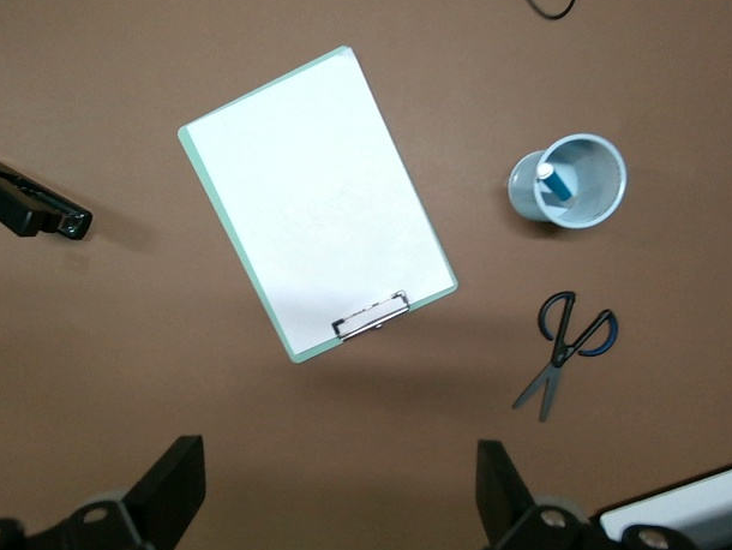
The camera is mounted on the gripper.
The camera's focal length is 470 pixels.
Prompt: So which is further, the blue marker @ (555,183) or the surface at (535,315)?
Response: the surface at (535,315)

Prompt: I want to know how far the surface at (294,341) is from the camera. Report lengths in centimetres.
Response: around 56.4 cm

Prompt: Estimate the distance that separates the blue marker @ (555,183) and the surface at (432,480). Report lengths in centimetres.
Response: around 38.6 cm

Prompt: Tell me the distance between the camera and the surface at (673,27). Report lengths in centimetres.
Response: around 51.6 cm

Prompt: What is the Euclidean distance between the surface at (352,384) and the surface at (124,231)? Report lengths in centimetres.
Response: around 33.1 cm

